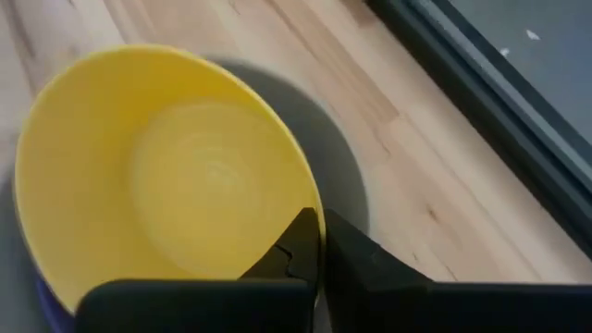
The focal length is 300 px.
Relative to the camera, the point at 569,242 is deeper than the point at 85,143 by 8 cm.
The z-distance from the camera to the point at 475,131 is 21 cm.
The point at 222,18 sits 23 cm from the camera.
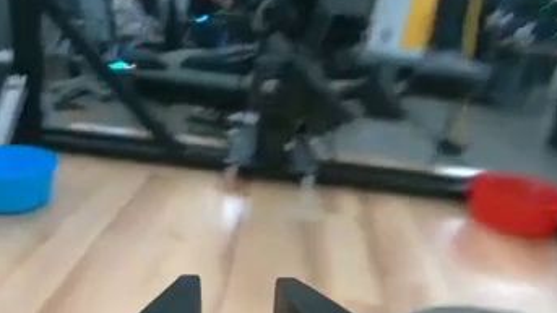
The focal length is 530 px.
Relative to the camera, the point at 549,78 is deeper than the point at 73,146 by 358 cm.
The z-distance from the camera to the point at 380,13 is 109 cm.
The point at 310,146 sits 78 cm from the camera.
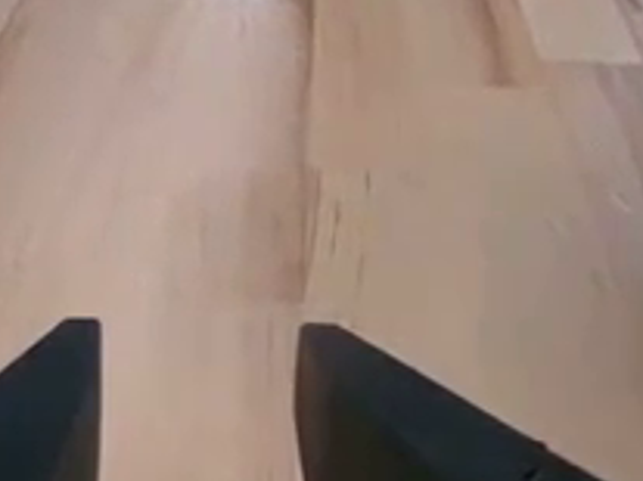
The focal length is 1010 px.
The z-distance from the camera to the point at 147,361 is 29 cm.
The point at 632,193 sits 37 cm from the camera.
